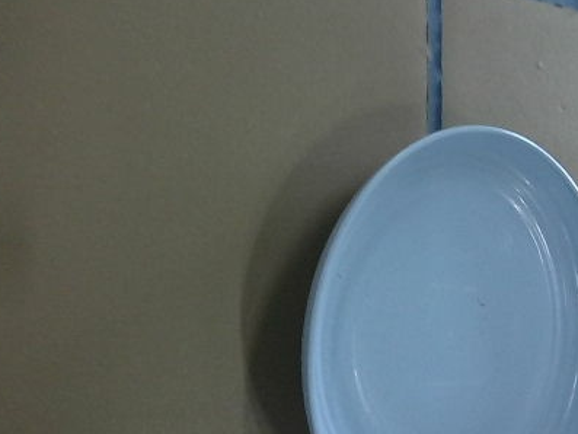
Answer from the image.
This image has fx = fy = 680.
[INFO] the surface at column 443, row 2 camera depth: 33.0 cm
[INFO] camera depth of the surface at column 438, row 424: 32.5 cm
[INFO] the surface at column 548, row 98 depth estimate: 37.2 cm
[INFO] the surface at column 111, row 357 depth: 24.8 cm
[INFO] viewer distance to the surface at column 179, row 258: 26.1 cm
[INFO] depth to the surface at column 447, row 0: 33.2 cm
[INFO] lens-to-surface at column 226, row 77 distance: 26.9 cm
